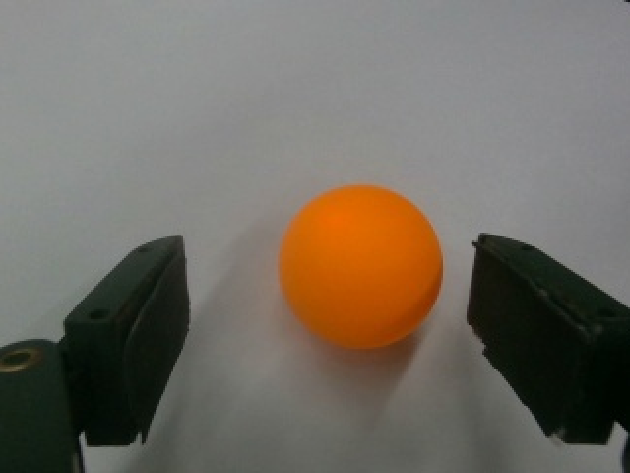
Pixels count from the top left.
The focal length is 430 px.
**Question:** For the point at (252, 20) and the point at (28, 54), which is farther from the camera?
**Answer:** point at (252, 20)

**Question:** Tell me how far into the scene the point at (426, 282) sits, measured from the camera. (Unit: m) Just the number.
**Answer:** 0.097

**Question:** Estimate the distance between the camera and the point at (400, 24). (Unit: m) Just the number.
**Answer:** 0.217

**Question:** what is distance of the point at (215, 142) to the camera
(Unit: m) Just the number.
**Answer:** 0.151

